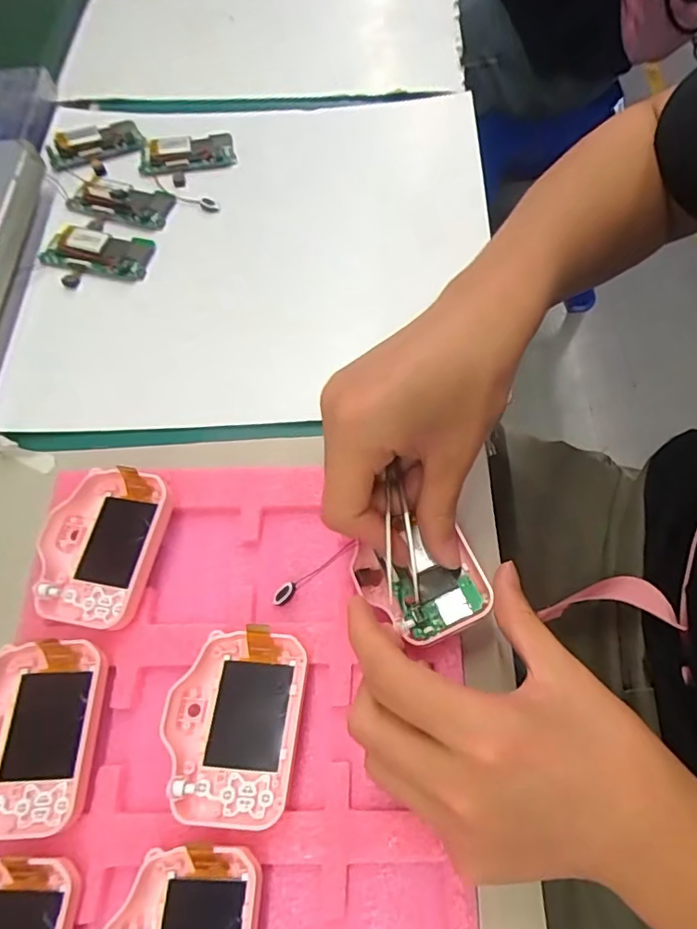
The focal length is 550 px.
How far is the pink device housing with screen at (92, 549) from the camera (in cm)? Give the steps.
Edge pixels: (125, 467), (71, 625)
Physical size ≈ 9.0 cm
Size in the image = √((125 − 71)² + (625 − 467)²) = 167 px
Distance = focal length × physical size ÷ size in the image = 550 × 9.0 ÷ 167 = 29.6 cm
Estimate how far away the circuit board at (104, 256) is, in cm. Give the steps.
Edge pixels: (41, 251), (147, 270)
Physical size ≈ 7.7 cm
Size in the image = √((147 − 41)² + (270 − 251)²) = 108 px
Distance = focal length × physical size ÷ size in the image = 550 × 7.7 ÷ 108 = 39.2 cm
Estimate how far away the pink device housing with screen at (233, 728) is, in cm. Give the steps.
Edge pixels: (250, 625), (219, 829)
Physical size ≈ 9.8 cm
Size in the image = √((250 − 219)² + (829 − 625)²) = 206 px
Distance = focal length × physical size ÷ size in the image = 550 × 9.8 ÷ 206 = 26.2 cm
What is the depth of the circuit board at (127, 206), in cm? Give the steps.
Edge pixels: (67, 200), (168, 217)
Physical size ≈ 7.7 cm
Size in the image = √((168 − 67)² + (217 − 200)²) = 102 px
Distance = focal length × physical size ÷ size in the image = 550 × 7.7 ÷ 102 = 41.5 cm
